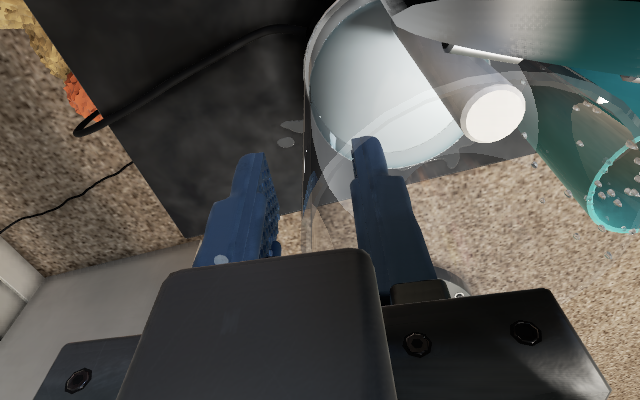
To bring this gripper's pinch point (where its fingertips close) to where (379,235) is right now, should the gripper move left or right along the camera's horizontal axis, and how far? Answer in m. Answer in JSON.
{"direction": "right", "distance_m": 0.018}

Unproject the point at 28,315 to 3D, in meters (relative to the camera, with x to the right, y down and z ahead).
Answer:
(-0.746, 0.296, 1.005)

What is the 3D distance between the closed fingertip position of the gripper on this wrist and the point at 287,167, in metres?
0.154

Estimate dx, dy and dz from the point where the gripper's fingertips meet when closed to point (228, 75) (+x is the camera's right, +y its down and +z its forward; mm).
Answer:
(-59, -74, 107)

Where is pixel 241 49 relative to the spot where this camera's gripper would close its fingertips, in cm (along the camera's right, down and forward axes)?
(-4.8, -8.8, 9.7)

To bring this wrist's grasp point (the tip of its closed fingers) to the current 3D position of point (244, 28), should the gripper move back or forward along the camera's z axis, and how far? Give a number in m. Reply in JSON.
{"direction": "forward", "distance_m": 0.090}

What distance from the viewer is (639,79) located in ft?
0.265

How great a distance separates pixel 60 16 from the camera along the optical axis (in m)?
0.241

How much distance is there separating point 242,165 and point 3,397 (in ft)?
3.307

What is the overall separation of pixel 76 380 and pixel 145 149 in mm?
253

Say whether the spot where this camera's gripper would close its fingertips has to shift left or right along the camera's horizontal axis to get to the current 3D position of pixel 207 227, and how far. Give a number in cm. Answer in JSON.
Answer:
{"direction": "left", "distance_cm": 3.1}

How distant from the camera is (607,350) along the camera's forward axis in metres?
1.414

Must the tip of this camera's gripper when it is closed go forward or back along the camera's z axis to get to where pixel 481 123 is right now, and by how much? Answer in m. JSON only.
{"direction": "back", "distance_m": 0.047}

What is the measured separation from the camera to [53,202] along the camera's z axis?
38.05 inches

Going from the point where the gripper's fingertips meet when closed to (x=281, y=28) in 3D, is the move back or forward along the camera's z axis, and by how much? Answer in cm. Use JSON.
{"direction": "forward", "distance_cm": 8.2}

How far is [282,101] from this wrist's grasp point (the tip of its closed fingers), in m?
0.135

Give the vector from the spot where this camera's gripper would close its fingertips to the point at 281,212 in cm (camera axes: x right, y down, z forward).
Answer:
(-3.0, 2.1, 17.9)

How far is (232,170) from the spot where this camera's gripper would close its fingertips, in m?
0.167

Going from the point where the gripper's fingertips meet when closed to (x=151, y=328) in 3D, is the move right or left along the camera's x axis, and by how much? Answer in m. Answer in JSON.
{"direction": "left", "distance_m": 0.019}
